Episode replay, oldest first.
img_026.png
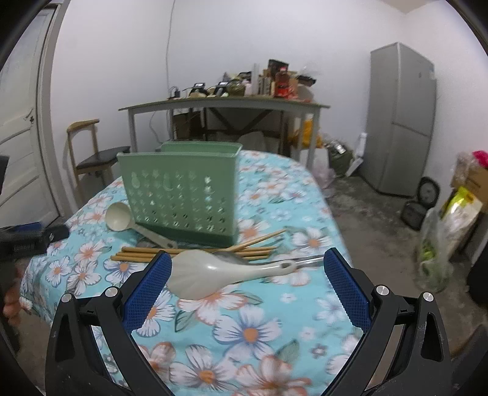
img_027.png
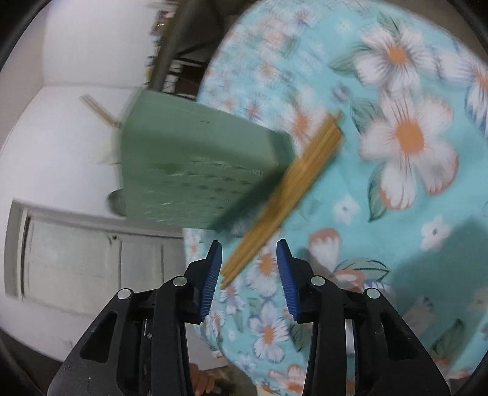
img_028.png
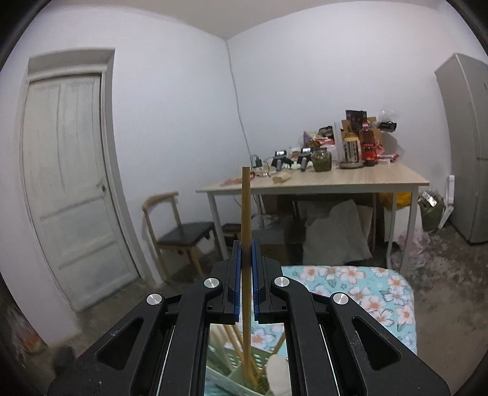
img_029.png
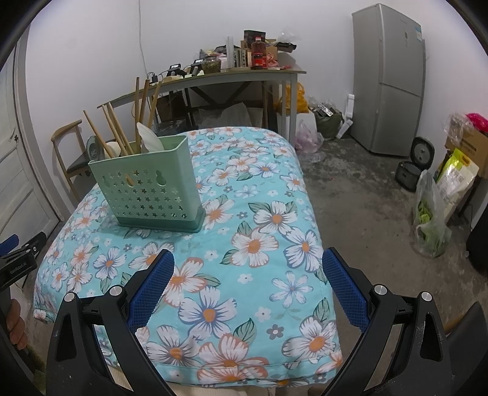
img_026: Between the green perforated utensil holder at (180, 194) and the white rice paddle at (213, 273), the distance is 4 inches.
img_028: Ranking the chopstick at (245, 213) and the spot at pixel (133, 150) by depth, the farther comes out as the spot at pixel (133, 150).
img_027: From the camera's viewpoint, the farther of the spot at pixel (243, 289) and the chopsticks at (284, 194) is the spot at pixel (243, 289).
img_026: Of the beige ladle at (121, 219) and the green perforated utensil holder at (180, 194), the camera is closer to the green perforated utensil holder.
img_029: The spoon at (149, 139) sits 8 inches from the camera.
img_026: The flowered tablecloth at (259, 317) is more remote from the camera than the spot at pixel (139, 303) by 4 inches.
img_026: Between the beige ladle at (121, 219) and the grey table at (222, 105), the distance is 29 inches.
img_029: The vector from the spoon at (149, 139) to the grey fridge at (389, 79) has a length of 73 inches.
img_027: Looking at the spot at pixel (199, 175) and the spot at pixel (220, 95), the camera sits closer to the spot at pixel (199, 175).
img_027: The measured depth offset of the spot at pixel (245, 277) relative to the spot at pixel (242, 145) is 3 inches.
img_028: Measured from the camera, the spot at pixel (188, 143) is 63 inches away.
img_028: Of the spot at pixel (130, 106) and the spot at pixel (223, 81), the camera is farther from the spot at pixel (223, 81).
